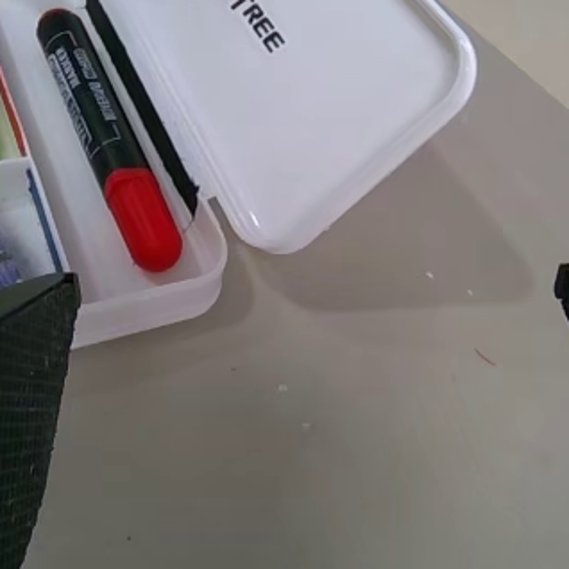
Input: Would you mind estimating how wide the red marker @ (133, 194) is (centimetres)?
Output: Roughly 1.8 cm.
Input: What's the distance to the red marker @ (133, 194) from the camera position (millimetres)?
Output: Its depth is about 232 mm.
